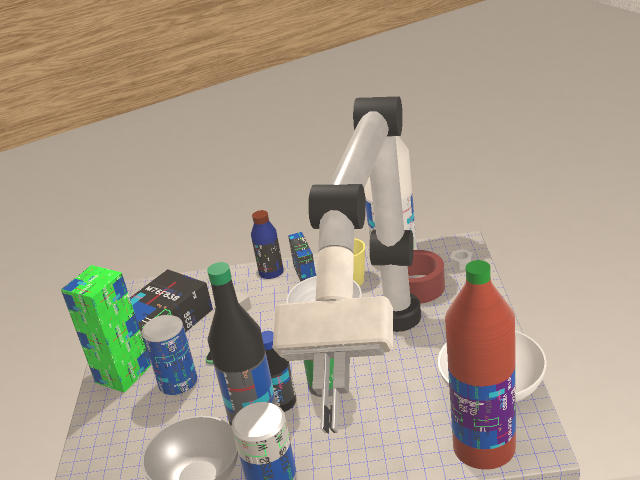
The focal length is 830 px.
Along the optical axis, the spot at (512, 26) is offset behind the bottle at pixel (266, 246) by 3.52 m.
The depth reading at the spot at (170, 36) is 4.65 m.
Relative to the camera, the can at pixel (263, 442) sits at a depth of 1.10 m.
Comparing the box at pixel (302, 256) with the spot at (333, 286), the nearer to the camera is the spot at (333, 286).
